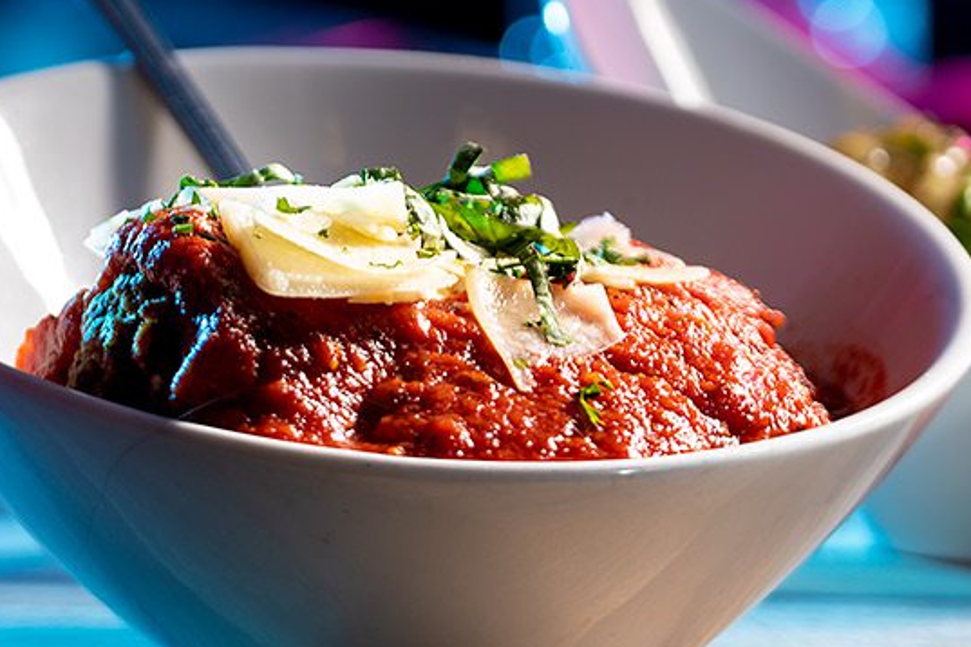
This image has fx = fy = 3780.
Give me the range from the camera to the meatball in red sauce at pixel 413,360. Roughly 0.470 m from the viewpoint.
